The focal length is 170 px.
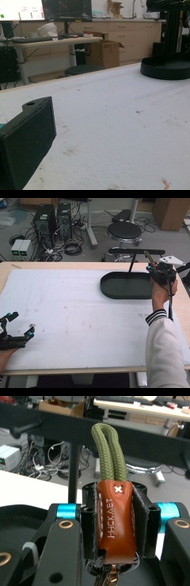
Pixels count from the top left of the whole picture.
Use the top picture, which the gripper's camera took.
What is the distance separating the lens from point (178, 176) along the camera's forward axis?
149 millimetres

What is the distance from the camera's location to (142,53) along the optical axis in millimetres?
3236

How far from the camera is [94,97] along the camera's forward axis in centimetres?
35.5

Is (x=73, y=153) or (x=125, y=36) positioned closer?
(x=73, y=153)

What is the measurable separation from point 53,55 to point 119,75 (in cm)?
169.4

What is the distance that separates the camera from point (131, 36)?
117.56 inches

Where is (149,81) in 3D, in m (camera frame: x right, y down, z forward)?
(0.138, -0.033, 0.419)

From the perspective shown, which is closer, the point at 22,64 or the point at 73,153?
the point at 73,153

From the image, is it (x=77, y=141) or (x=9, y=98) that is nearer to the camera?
(x=77, y=141)

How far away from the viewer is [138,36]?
3.087 m

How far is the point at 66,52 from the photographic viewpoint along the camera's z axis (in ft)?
6.908

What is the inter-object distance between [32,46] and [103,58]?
40.55 inches

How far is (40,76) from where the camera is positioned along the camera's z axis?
1.941 metres

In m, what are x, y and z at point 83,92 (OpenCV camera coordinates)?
(-0.023, -0.006, 0.383)

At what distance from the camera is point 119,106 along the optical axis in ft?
0.993

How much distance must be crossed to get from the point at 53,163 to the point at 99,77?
33.4 cm

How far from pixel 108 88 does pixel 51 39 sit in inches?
54.03
